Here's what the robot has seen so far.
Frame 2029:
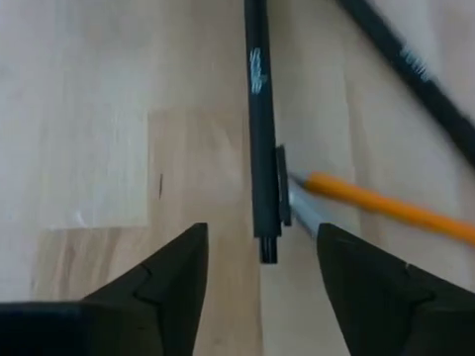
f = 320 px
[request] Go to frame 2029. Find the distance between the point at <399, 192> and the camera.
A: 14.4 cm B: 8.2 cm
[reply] A
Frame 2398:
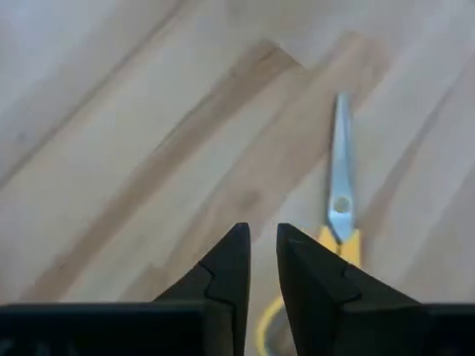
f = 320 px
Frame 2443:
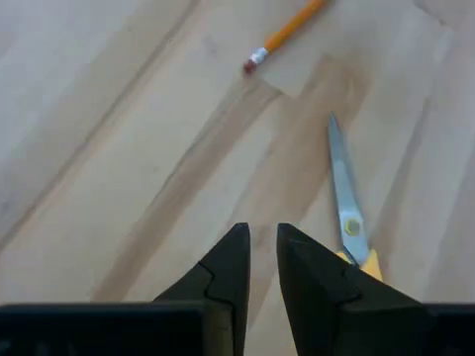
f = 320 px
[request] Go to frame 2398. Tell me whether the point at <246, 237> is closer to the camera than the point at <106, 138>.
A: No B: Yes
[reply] B
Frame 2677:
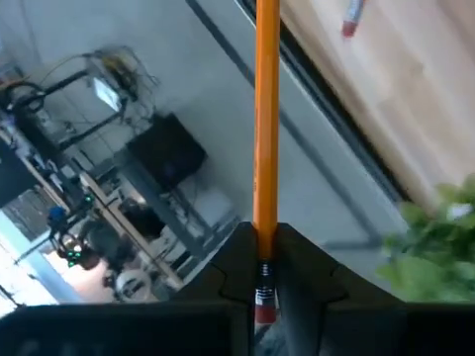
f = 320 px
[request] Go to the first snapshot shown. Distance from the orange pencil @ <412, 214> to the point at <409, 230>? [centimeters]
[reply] 0.9 cm
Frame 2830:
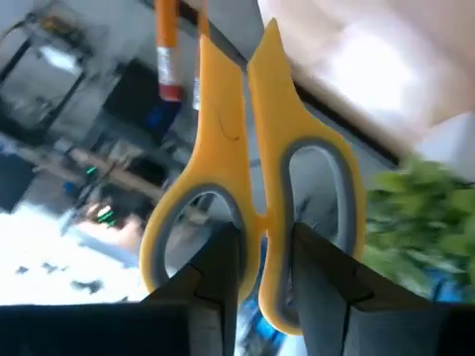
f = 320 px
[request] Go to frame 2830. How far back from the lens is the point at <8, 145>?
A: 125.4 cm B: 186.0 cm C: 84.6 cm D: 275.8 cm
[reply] D
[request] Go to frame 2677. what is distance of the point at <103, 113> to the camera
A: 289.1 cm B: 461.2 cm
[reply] A
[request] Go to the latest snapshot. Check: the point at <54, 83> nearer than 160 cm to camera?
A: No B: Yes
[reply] A
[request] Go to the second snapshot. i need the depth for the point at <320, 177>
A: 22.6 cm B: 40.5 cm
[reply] A
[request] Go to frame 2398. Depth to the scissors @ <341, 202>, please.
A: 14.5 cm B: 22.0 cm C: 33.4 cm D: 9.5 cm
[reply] B
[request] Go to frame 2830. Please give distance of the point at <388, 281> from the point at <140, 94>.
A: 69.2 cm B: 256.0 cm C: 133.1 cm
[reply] B
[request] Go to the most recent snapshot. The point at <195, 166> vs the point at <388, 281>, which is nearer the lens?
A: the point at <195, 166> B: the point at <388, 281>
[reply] B
